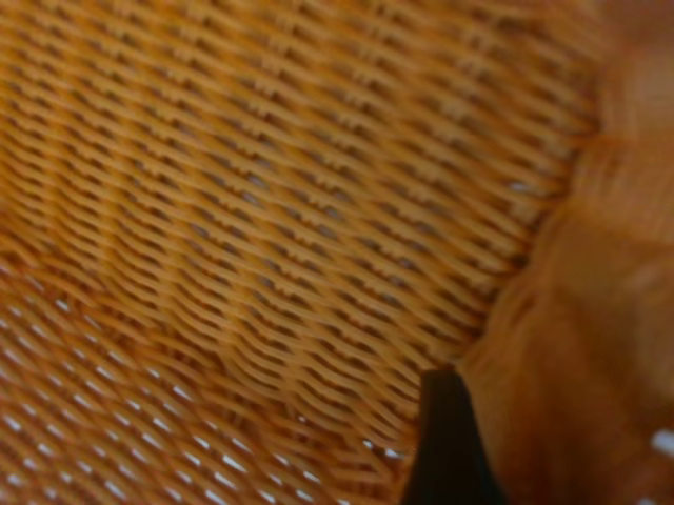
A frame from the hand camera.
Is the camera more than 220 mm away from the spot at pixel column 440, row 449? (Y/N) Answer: N
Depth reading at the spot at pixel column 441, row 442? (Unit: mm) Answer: 98
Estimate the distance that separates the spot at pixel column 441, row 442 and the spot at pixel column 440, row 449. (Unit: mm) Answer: 2
